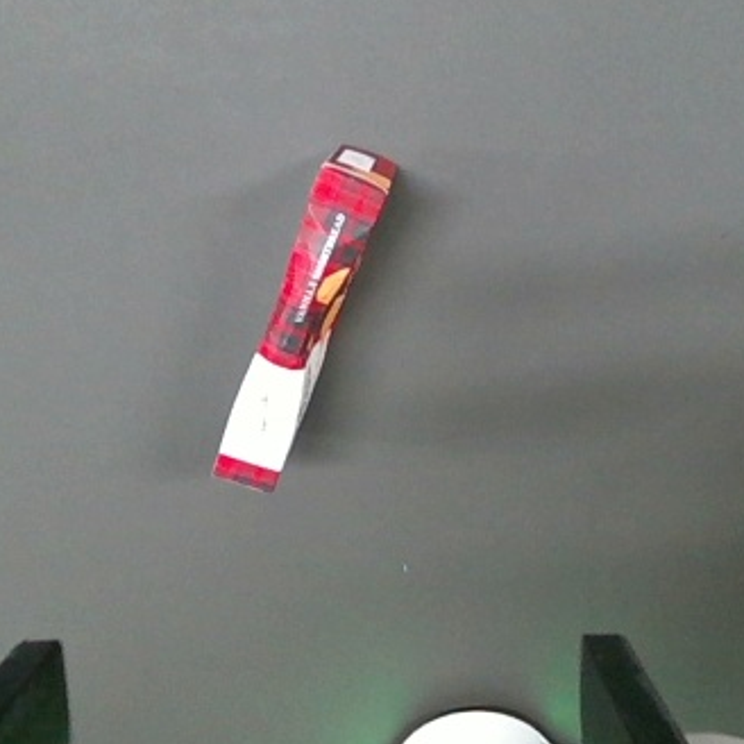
Query: Locate the red cookie box and estimate the distance from the camera (centimetres).
Result: [307, 318], 54.1 cm
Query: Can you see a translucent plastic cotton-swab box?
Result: No
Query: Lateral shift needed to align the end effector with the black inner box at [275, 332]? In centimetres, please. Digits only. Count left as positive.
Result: Not in the image
